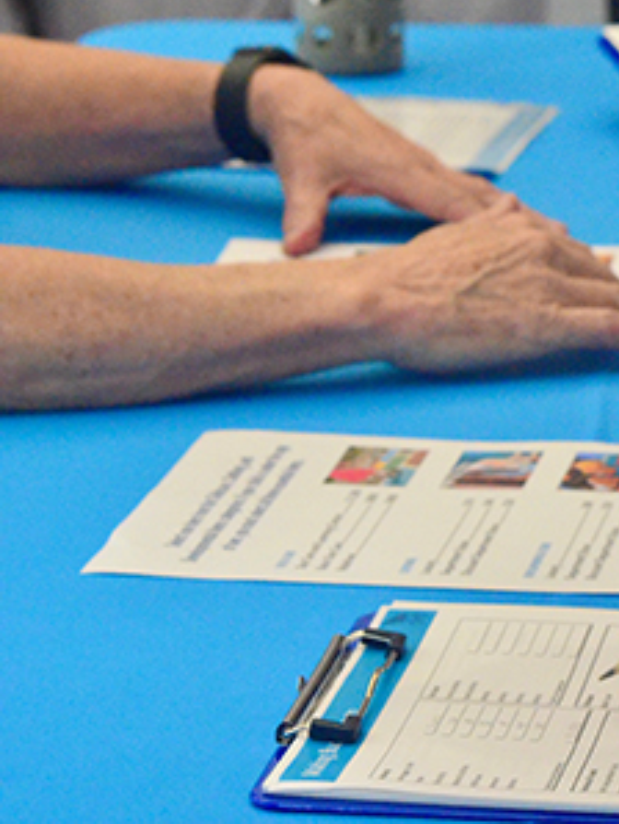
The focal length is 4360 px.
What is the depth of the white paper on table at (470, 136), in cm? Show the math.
Endpoints: (360, 103), (556, 113)
Real size ~ 11.8 cm
Size in the image = sqrt((556 - 360)**2 + (113 - 103)**2) = 196 px
Depth = focal length * real size / size in the image = 4360 * 11.8 / 196 = 262.5 cm
